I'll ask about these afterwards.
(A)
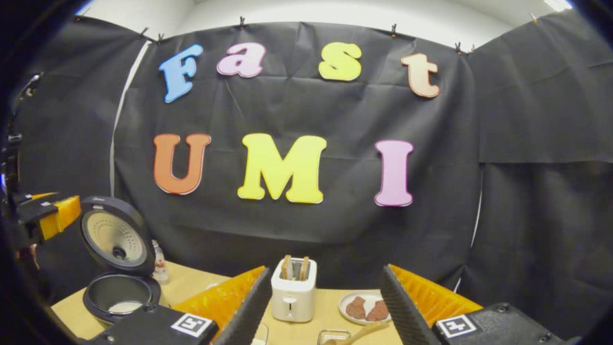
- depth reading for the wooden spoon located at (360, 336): 31.5cm
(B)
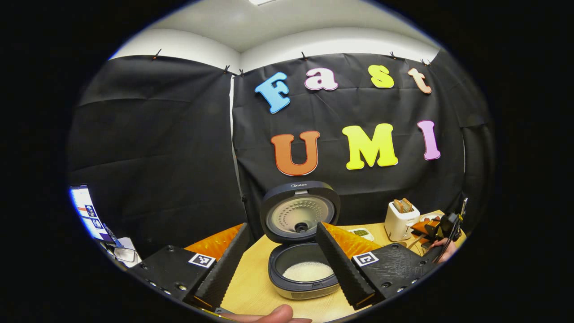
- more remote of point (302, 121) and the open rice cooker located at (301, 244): point (302, 121)
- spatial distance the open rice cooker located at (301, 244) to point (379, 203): 59.9cm
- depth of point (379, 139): 69.1cm
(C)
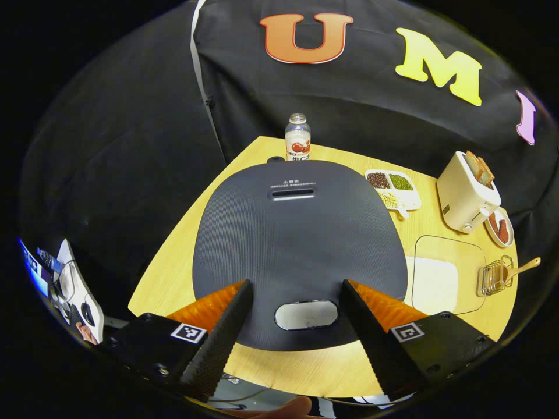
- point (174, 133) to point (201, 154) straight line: 19.5cm
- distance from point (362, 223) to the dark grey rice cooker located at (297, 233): 6.8cm
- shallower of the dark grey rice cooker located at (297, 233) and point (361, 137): the dark grey rice cooker located at (297, 233)
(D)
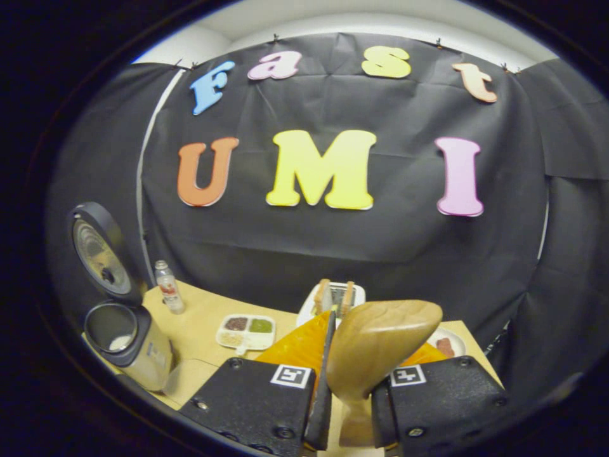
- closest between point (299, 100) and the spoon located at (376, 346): the spoon located at (376, 346)
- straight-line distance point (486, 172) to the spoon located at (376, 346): 76.8cm
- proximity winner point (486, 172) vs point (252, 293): point (486, 172)
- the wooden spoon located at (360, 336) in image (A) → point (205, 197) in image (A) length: 84.5cm
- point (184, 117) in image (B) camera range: 64.9cm
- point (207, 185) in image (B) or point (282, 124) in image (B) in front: point (207, 185) in image (B)
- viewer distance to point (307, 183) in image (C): 21.3cm
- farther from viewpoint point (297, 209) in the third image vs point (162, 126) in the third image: point (162, 126) in the third image
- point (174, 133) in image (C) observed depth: 61.8cm
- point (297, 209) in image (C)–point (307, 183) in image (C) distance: 4.3cm
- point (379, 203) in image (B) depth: 68.4cm
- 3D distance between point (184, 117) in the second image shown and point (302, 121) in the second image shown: 72.8cm
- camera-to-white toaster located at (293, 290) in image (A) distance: 51.5cm
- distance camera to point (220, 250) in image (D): 75.4cm
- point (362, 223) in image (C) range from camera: 17.6cm
